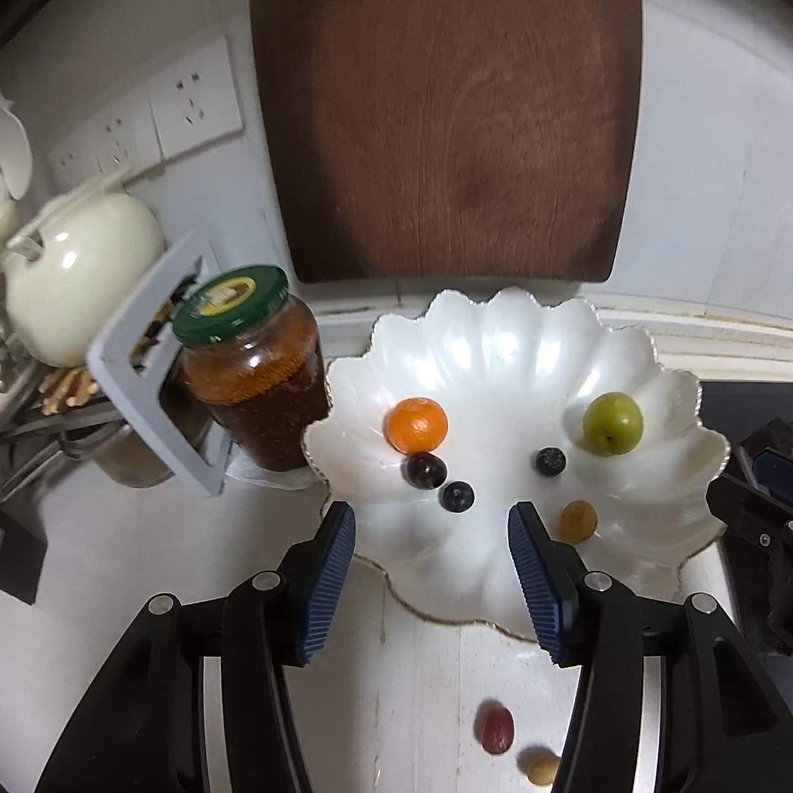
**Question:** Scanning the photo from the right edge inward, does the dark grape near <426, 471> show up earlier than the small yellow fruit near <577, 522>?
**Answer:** no

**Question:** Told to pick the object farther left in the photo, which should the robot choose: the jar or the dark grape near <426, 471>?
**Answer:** the jar

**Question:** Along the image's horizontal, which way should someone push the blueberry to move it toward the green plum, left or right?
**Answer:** right

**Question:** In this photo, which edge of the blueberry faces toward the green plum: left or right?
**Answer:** right

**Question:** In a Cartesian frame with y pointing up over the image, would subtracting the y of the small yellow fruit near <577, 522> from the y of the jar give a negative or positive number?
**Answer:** positive

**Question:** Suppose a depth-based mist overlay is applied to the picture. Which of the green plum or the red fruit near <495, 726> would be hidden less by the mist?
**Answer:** the red fruit

